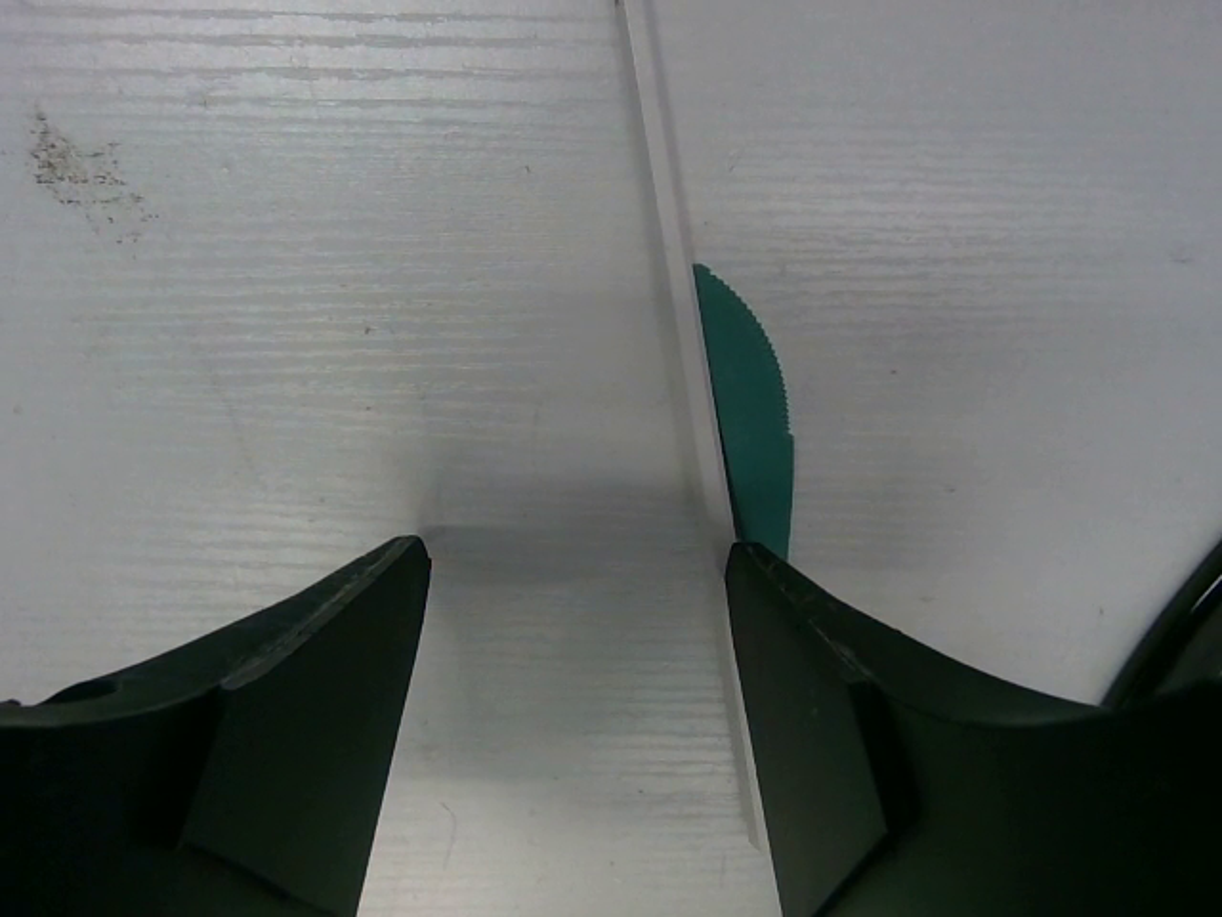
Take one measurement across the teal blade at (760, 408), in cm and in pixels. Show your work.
True span: about 1.4 cm
Edge pixels: (717, 415), (787, 404)
Span in the image = sqrt((787 - 717)^2 + (415 - 404)^2) = 71 px
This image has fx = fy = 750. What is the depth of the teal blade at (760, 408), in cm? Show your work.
Distance = focal length * true span / span in the image = 750 * 1.4 / 71 = 14.8 cm
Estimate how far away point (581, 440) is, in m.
0.15
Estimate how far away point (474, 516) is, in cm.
15.1
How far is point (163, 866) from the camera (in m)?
0.07
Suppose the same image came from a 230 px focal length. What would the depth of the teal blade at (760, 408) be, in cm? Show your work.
Distance = focal length * true span / span in the image = 230 * 1.4 / 71 = 4.5 cm
